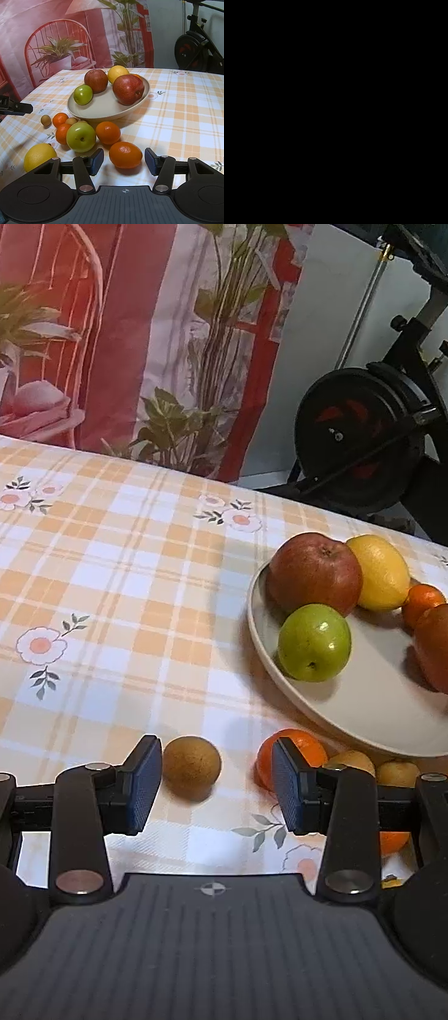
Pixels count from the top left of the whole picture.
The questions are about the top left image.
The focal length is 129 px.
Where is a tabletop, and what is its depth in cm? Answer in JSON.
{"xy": [190, 110], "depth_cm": 23.3}
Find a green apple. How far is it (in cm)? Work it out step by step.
Pixel: (83, 94)
Opposite edges: (73, 99), (92, 91)
Apparent size = √((92 − 73)² + (99 − 91)²) = 21 px
Actual size ≈ 4.7 cm
Depth = focal length × actual size ÷ apparent size = 129 × 4.7 ÷ 21 = 28.9 cm
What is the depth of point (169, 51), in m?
1.298
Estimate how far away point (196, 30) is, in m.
0.825
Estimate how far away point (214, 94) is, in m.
0.260
